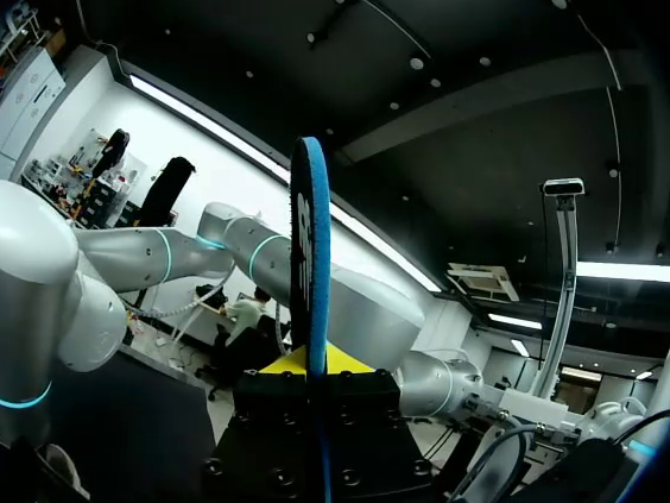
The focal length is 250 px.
Between the surface at x=284, y=74 and the surface at x=351, y=174, the more distant from the lens is the surface at x=351, y=174.
Taking the surface at x=428, y=364 as the reference, the surface at x=478, y=219 is farther away by 9ft.
Comparing the surface at x=454, y=138 with the surface at x=214, y=180, the nearer to the camera is the surface at x=454, y=138.
The distance between the lens and the surface at x=476, y=230 is 11ft.
The estimated distance from the surface at x=284, y=74 to the surface at x=214, y=180 is 5ft.
